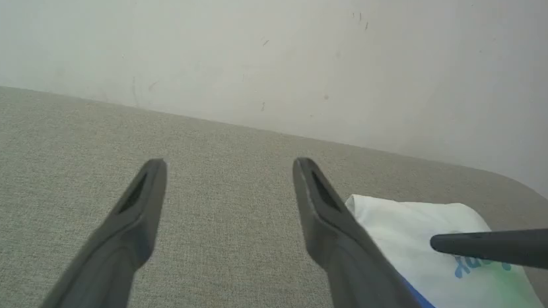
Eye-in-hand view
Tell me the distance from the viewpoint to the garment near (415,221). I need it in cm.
29.6 centimetres.

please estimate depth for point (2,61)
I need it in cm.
53.8 centimetres.

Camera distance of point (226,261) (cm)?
27.4 centimetres.

